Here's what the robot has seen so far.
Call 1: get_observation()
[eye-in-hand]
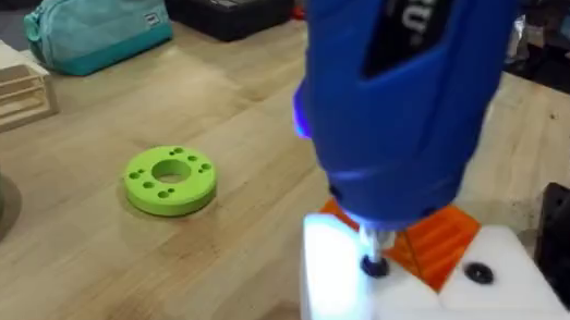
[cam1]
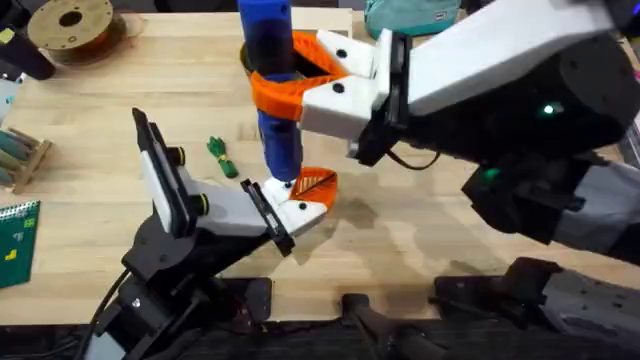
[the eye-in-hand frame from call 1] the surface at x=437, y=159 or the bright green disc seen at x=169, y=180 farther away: the bright green disc seen at x=169, y=180
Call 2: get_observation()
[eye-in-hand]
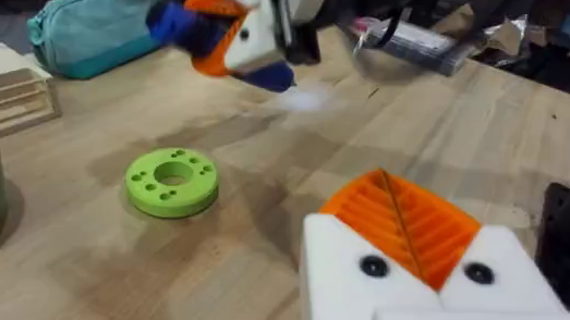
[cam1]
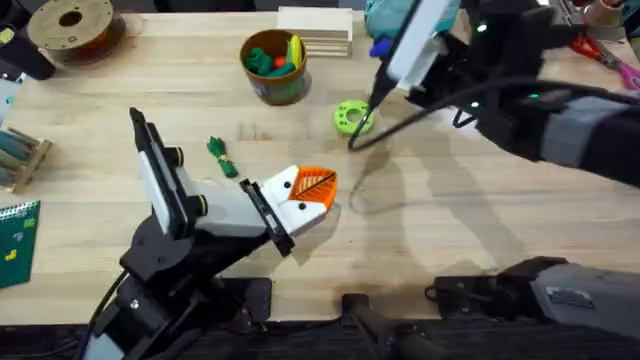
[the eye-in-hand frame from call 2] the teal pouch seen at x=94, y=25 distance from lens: 54.8 cm
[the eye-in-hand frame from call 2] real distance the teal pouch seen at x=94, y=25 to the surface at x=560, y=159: 68.9 cm
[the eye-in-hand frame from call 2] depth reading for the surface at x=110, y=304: 29.6 cm
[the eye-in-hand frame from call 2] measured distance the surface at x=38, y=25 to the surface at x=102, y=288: 37.1 cm
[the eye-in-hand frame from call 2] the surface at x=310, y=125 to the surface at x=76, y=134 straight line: 28.6 cm
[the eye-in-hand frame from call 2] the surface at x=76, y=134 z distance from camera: 45.1 cm
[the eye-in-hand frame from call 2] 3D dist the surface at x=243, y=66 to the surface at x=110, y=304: 22.5 cm
